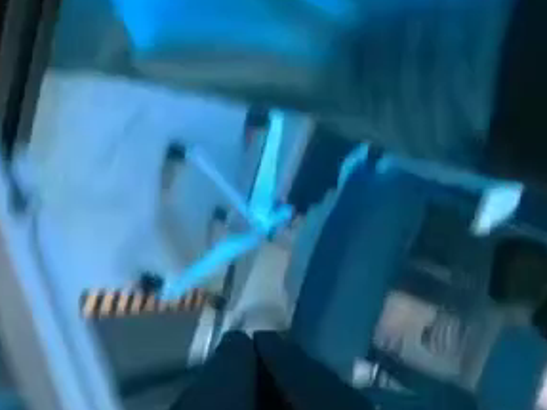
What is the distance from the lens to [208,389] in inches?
3.06

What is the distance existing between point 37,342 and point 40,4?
0.110m

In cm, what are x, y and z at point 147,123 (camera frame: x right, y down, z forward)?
(-29.9, -19.1, 144.0)

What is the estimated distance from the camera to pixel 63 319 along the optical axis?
7.61 inches

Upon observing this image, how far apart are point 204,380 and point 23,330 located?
0.448ft

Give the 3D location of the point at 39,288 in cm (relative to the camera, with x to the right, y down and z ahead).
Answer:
(-7.7, 2.7, 19.3)

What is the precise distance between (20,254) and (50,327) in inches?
1.02

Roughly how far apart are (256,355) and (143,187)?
144.1 cm

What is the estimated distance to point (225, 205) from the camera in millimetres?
1836

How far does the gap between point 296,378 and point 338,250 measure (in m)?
1.410

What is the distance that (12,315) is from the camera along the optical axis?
196mm

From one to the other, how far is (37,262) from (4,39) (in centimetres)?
7.2

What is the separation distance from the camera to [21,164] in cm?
20.4

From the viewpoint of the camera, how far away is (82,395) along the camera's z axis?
0.187m

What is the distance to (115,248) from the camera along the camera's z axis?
57.79 inches

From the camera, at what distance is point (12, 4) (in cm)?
18.7

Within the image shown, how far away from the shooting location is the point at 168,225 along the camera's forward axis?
63.90 inches

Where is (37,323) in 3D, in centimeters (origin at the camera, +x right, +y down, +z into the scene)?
(-7.8, 3.9, 19.2)
